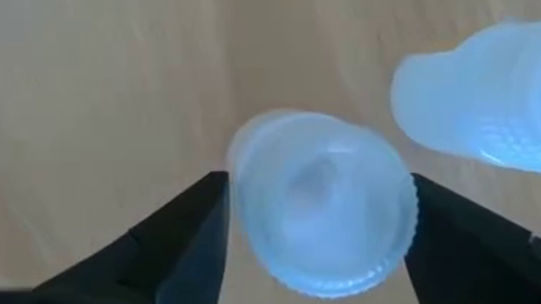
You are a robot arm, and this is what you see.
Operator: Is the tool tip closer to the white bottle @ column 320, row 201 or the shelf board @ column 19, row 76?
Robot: white bottle
